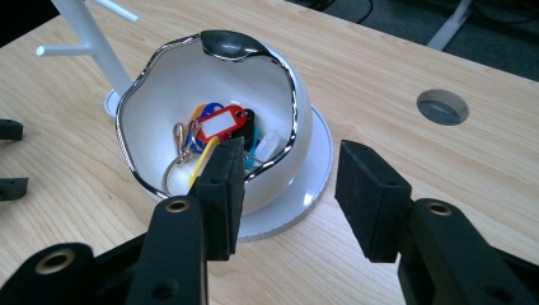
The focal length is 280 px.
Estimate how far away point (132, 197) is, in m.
0.25
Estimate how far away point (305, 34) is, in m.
0.36
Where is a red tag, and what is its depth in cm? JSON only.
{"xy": [221, 122], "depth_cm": 23.7}
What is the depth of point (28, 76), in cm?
35.9
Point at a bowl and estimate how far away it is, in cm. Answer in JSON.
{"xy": [214, 66], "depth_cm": 23.2}
